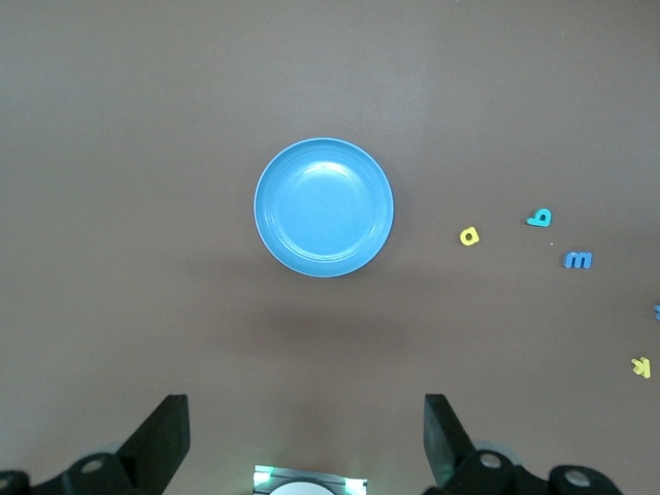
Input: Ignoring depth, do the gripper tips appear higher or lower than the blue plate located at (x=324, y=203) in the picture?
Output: lower
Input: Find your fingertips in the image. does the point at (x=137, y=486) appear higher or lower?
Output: lower
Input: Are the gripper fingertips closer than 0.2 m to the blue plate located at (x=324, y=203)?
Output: no
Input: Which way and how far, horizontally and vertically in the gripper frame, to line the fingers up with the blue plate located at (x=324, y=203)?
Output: left by 0.003 m, up by 0.095 m
